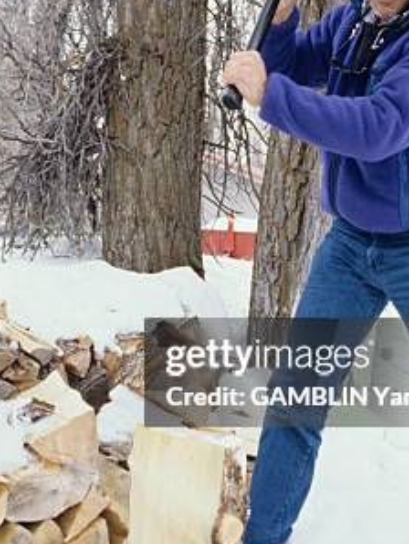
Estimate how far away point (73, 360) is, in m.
2.824
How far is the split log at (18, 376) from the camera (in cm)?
253.9
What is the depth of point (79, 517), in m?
2.228
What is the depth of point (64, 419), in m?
2.301
